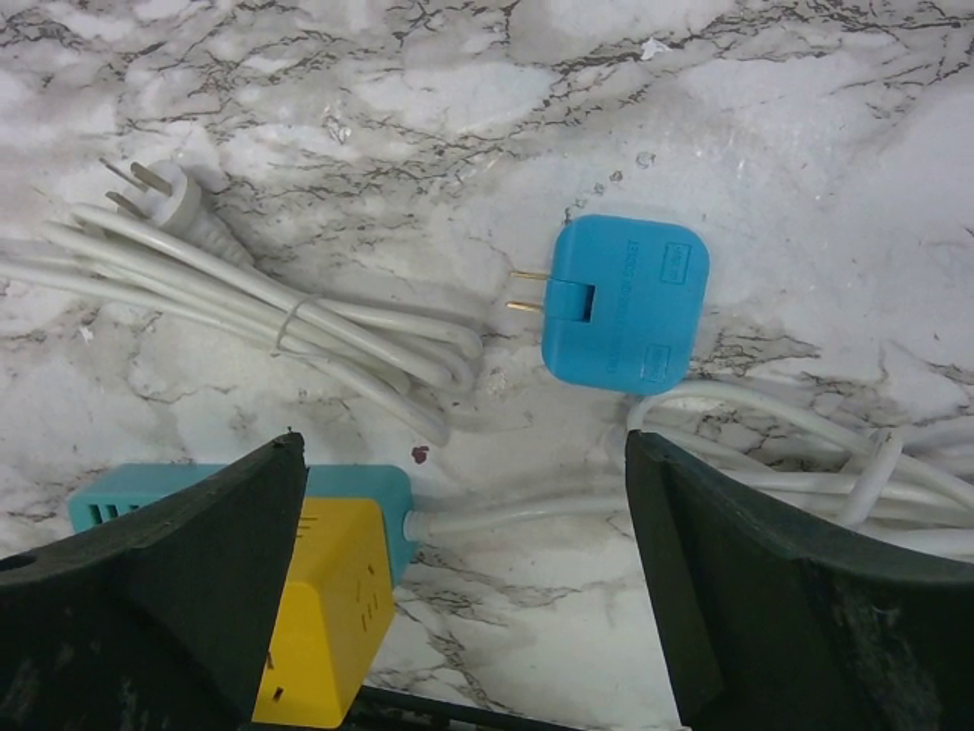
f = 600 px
I'd like to know the width of the blue plug. [centimetres] Use a full sentence. -> The real-world width of the blue plug is close to 5.8 centimeters.
the depth at the worktop in centimetres? Use a full sentence. -> The worktop sits 21.3 centimeters from the camera.
